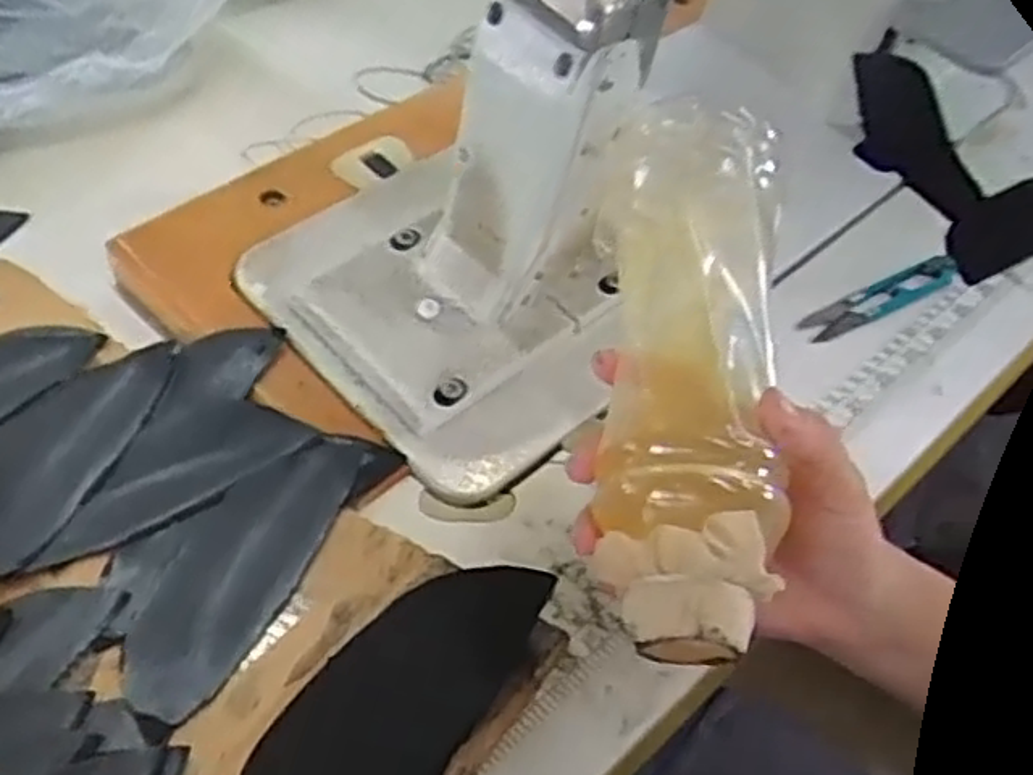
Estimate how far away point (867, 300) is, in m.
0.547
